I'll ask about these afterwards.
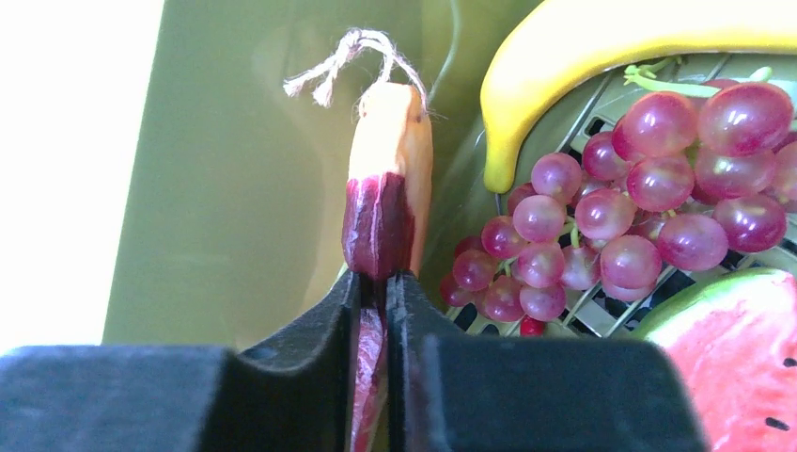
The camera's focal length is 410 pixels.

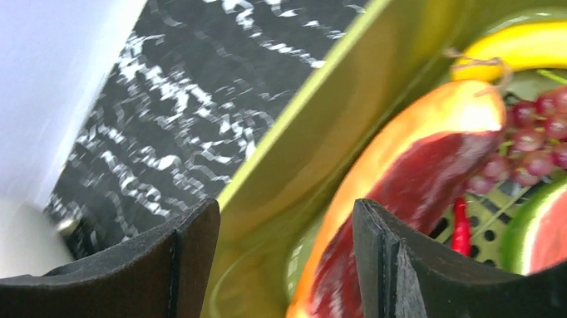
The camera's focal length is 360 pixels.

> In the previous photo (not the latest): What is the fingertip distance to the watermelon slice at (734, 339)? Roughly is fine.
113 mm
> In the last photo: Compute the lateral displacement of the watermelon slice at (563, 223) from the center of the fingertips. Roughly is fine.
Right by 180 mm
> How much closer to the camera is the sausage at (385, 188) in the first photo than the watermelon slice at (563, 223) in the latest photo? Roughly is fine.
111 mm
